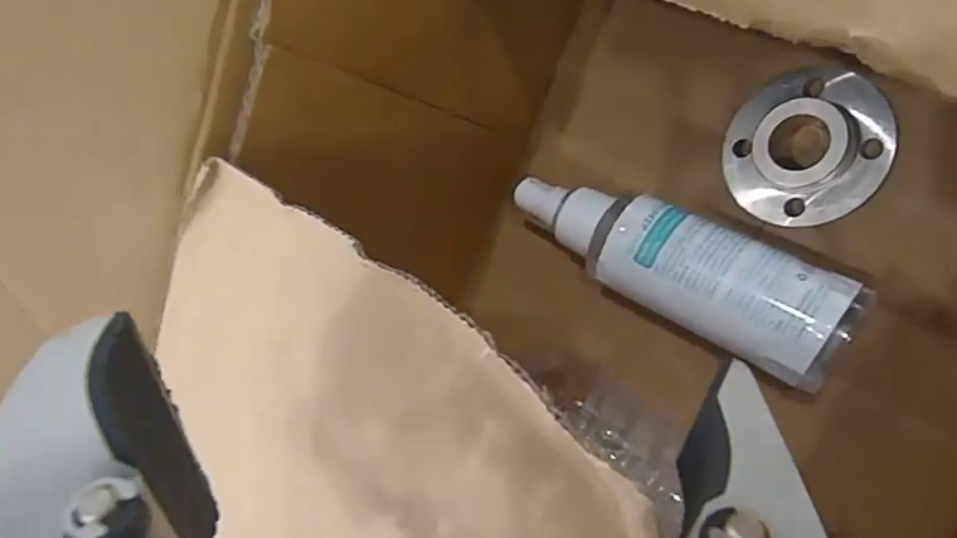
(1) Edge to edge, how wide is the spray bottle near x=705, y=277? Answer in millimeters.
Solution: about 39 millimetres
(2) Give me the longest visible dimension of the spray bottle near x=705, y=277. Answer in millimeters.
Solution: about 138 millimetres
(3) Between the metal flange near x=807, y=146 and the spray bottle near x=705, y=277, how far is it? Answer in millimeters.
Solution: about 57 millimetres
